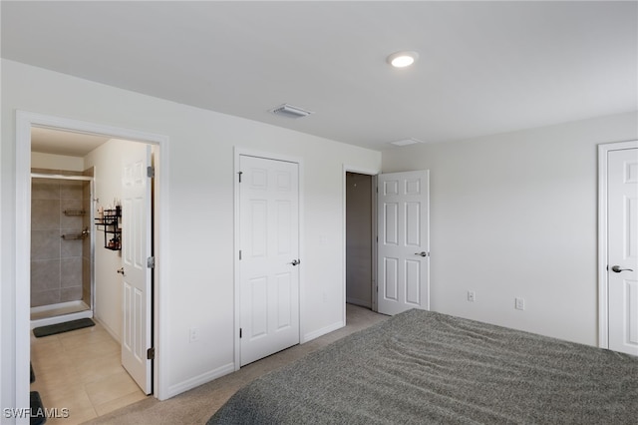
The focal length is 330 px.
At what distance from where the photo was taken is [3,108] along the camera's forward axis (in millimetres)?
1901

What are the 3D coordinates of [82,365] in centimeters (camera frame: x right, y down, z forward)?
(-230, 148, 316)

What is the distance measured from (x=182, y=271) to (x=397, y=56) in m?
2.25

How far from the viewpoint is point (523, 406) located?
1353mm

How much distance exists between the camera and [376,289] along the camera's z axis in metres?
4.88

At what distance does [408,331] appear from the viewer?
7.11 feet

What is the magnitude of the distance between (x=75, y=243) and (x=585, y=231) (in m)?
6.65

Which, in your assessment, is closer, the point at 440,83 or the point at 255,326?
the point at 440,83

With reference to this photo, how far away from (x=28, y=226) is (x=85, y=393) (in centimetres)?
157

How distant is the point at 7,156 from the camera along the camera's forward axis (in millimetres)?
1910

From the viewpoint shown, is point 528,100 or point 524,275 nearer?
point 528,100

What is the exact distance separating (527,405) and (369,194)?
154 inches

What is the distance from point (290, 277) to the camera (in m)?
3.60

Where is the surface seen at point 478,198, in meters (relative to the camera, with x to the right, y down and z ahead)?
(1.90, -0.17, 3.89)

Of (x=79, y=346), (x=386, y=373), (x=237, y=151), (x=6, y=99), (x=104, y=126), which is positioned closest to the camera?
(x=386, y=373)

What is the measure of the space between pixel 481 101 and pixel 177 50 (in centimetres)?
229

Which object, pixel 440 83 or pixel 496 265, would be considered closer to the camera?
pixel 440 83

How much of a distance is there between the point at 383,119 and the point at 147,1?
2.23 m

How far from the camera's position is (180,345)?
267 centimetres

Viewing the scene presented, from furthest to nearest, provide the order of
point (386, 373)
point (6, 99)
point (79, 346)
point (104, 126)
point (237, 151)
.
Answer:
1. point (79, 346)
2. point (237, 151)
3. point (104, 126)
4. point (6, 99)
5. point (386, 373)

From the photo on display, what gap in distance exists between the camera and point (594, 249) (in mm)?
3146

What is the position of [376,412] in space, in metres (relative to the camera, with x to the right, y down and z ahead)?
(0.23, 0.79, 1.29)

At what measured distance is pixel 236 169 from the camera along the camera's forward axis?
306 centimetres
